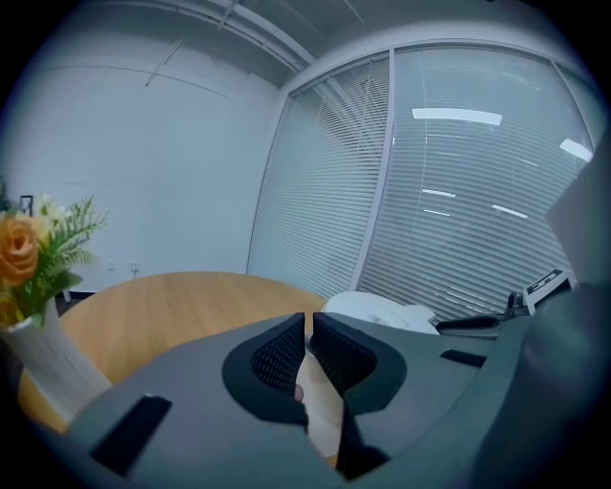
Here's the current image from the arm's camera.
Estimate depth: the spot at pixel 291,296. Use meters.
0.589
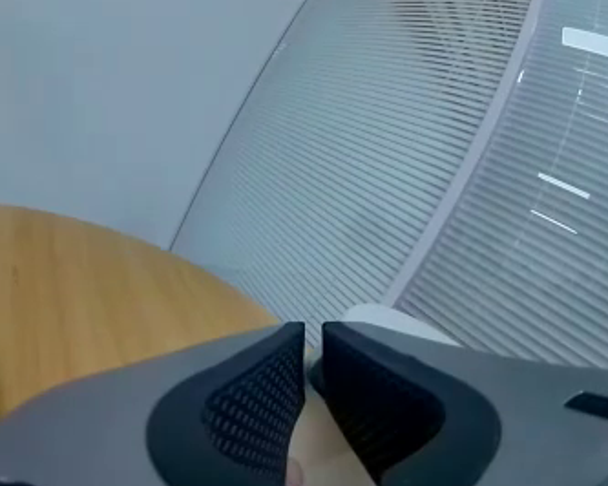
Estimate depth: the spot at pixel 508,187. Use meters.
0.495
